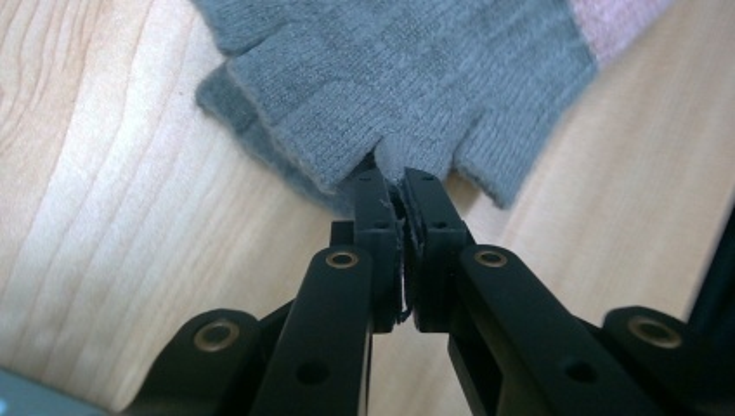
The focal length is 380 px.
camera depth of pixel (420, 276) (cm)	8.3
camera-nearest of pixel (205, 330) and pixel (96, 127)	pixel (205, 330)
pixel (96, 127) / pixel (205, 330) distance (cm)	11.3
